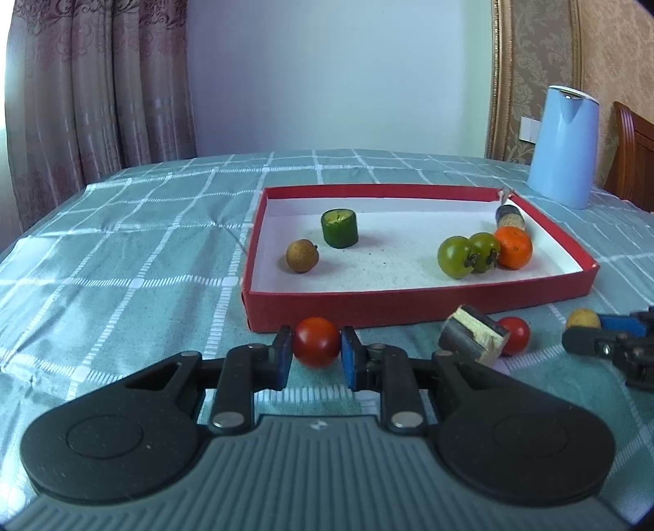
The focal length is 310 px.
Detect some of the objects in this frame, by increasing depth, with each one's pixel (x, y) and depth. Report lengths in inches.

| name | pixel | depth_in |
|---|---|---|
| green tomato | [456, 258] | 8.8 |
| green tomato | [487, 246] | 9.2 |
| small orange fruit | [516, 249] | 9.4 |
| green cucumber piece | [339, 228] | 10.4 |

